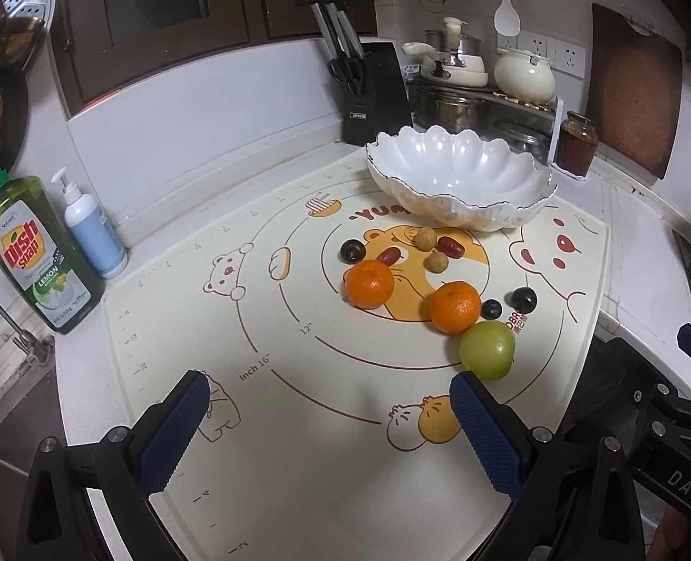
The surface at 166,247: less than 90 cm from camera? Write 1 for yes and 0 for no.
1
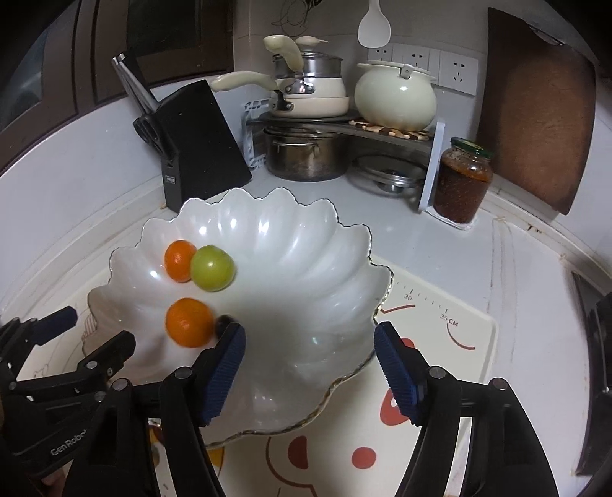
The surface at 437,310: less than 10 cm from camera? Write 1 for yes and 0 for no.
0
